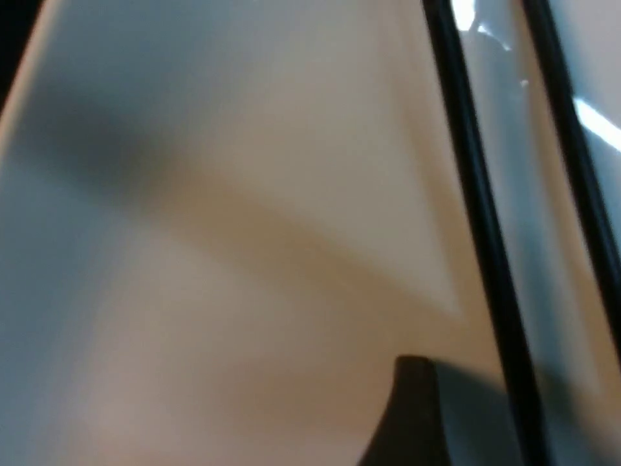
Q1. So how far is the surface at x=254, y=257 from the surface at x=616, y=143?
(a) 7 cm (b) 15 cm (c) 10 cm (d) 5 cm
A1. a

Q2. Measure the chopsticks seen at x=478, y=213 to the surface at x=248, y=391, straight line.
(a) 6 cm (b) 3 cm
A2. a

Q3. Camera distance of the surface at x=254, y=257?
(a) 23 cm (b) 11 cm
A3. b

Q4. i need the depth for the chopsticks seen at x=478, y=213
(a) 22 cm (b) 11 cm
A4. b

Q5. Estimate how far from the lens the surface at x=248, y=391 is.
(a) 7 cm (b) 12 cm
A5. b

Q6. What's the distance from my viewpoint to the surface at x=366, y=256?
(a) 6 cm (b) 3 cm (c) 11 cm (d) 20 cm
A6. c

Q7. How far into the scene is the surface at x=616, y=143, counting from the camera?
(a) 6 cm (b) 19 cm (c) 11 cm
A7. c

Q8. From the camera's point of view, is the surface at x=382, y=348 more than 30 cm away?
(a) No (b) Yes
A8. a

